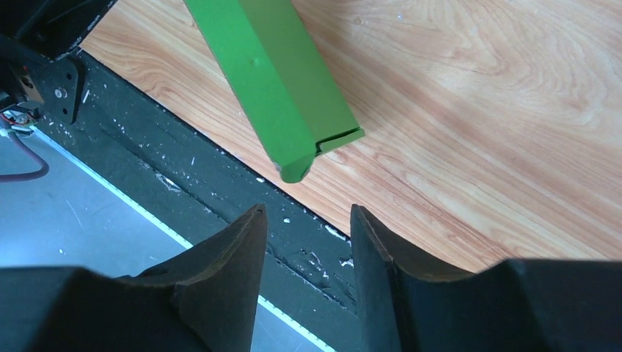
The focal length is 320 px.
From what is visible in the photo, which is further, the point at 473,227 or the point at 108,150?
the point at 108,150

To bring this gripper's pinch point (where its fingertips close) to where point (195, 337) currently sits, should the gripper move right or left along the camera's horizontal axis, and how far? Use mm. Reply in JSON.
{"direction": "left", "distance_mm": 17}

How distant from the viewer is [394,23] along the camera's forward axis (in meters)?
0.20

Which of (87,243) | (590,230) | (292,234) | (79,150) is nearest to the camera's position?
(590,230)

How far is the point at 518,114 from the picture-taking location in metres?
0.20

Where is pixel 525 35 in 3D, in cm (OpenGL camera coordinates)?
(12.7, 8.1, -18.2)

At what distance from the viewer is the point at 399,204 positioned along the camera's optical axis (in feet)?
0.80

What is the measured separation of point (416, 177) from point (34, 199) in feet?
1.55

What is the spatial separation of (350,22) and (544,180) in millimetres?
166

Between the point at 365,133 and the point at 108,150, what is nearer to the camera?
the point at 365,133

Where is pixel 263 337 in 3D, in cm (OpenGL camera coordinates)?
(-4.9, -18.2, -34.9)

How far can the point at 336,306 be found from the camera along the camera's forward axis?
0.30 m

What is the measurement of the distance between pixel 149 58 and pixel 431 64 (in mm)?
235

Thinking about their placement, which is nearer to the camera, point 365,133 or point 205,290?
point 205,290

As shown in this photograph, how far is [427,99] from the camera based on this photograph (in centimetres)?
21.2

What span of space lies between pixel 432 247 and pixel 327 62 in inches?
6.43

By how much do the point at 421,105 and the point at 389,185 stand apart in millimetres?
64

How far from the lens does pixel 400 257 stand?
0.271ft

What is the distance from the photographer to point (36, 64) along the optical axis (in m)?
0.14

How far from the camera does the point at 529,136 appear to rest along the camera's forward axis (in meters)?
0.20

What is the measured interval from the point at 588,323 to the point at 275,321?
34.0 cm

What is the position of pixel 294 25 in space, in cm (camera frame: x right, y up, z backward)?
(-0.9, 9.8, -20.6)

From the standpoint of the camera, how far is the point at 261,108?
5.47 inches

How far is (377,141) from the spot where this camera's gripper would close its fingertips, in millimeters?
111

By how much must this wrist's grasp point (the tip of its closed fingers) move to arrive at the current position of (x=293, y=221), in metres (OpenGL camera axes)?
(-0.007, -0.025, -0.134)

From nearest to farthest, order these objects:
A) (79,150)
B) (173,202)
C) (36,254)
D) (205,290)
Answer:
(205,290), (173,202), (79,150), (36,254)

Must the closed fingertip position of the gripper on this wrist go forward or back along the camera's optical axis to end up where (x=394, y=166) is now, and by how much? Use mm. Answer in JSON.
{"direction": "forward", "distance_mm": 87}
